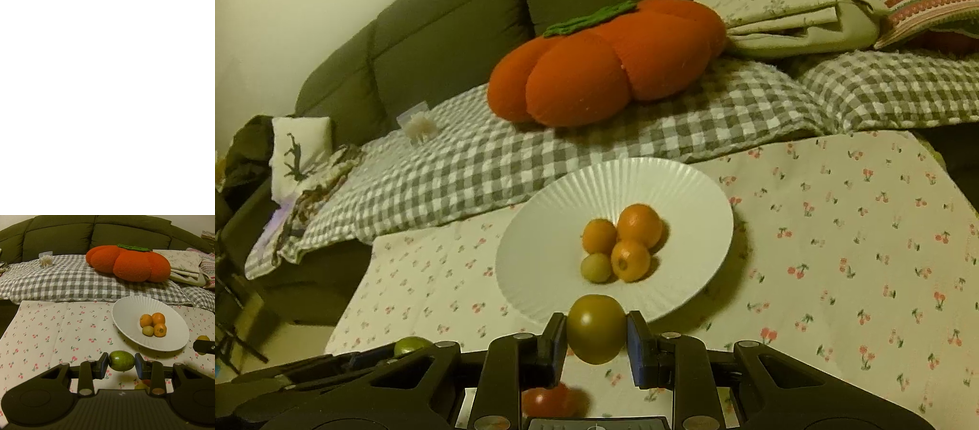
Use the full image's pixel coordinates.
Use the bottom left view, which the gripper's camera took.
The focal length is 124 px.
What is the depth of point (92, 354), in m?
0.257
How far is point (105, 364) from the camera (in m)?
0.127
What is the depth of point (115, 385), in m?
0.211
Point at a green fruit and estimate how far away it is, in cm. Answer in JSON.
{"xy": [121, 360], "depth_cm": 13.9}
